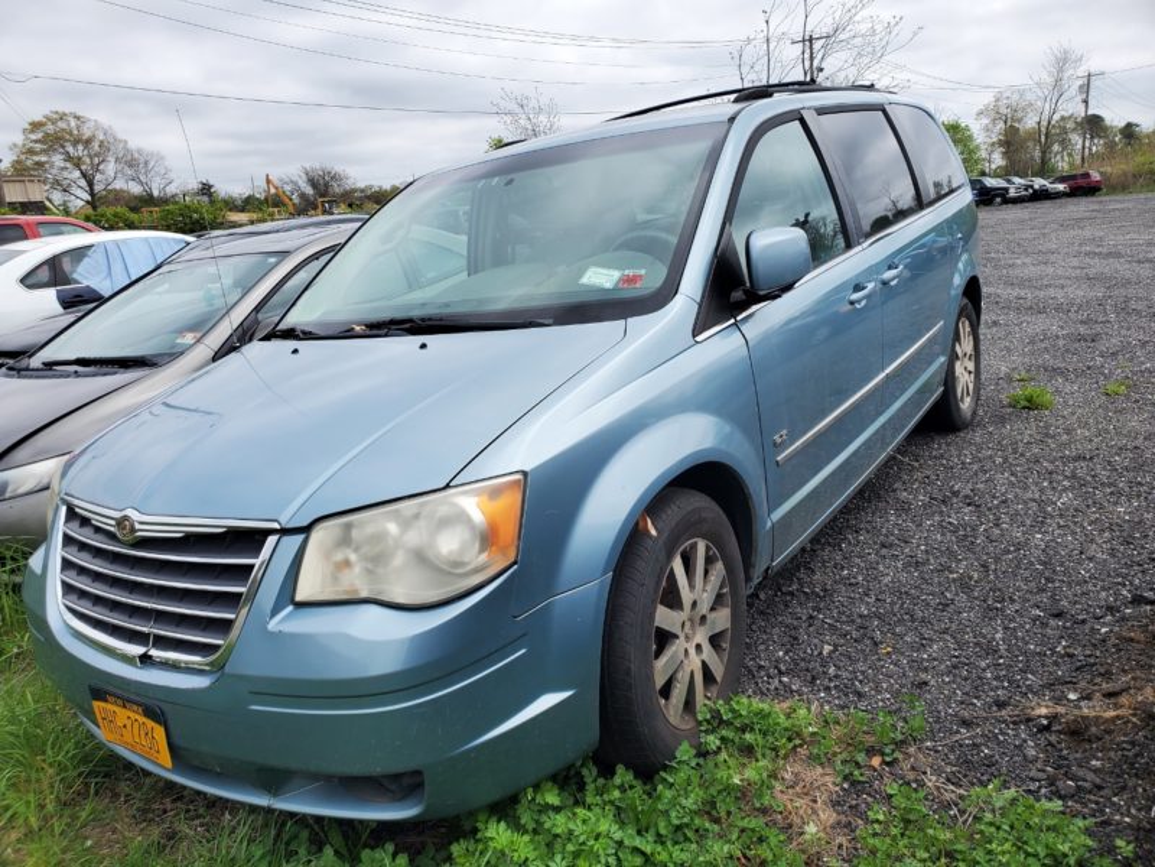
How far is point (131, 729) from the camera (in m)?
1.938
